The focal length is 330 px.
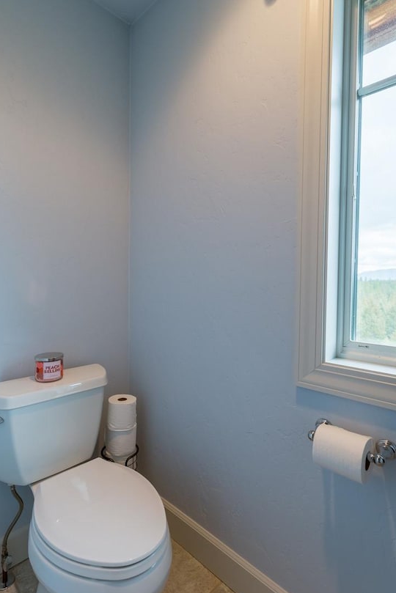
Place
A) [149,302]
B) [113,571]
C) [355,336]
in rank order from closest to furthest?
[113,571], [355,336], [149,302]

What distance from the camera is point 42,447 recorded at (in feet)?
3.68

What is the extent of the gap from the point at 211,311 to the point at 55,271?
2.25 ft

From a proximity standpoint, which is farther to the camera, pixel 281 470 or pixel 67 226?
pixel 67 226

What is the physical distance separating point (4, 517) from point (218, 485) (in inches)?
33.4

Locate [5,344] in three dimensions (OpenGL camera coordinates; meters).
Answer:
(-0.74, -0.18, -1.23)

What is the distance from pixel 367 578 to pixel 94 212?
1581mm

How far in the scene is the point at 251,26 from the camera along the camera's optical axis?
3.52 ft

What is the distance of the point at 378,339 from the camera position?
0.95 meters

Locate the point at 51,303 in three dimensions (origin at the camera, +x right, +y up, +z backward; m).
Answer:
(-0.62, -0.03, -1.35)

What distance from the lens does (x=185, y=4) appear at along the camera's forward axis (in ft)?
4.23

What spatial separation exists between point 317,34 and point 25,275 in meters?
1.26

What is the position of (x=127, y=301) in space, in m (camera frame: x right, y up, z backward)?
(-0.36, -0.03, -1.62)

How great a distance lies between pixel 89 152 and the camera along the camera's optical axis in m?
1.44

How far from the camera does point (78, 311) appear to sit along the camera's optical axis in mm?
1439

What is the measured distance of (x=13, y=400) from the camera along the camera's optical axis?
104cm

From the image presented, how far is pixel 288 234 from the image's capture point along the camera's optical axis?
3.33 ft

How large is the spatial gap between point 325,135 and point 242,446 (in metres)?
1.03

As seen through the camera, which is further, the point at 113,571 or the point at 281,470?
the point at 281,470

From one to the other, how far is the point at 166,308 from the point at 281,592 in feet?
3.45

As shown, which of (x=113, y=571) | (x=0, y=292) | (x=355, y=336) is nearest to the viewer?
(x=113, y=571)

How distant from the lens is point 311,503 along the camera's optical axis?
992 mm

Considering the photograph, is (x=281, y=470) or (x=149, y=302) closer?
(x=281, y=470)
